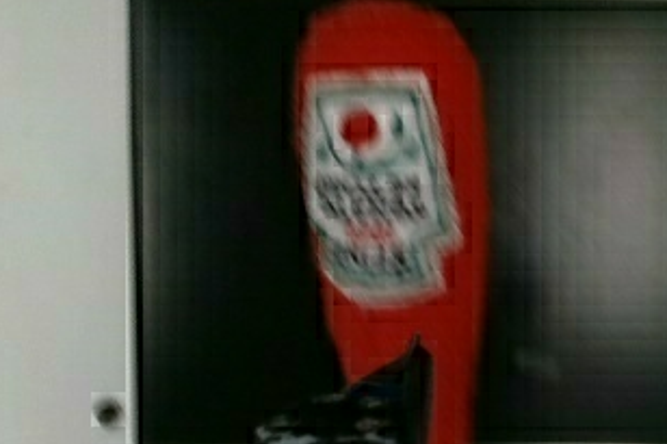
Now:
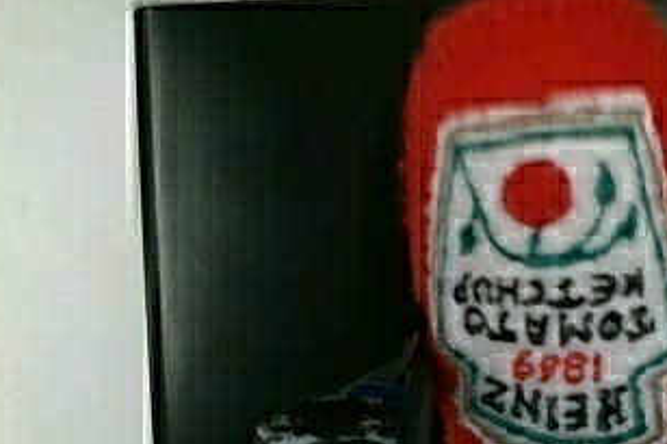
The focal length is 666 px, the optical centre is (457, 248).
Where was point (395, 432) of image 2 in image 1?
on the gripper
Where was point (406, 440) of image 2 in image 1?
on the gripper
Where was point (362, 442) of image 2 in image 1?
on the gripper
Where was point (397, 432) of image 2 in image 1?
on the gripper
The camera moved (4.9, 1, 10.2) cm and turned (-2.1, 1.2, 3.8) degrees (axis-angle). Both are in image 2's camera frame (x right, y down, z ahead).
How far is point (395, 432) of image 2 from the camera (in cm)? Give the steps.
In image 1: it moves with the camera, so can't triangulate
Depth by eye ≈ 11.1 cm
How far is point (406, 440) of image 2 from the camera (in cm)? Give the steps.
In image 1: it moves with the camera, so can't triangulate
Depth by eye ≈ 11.3 cm
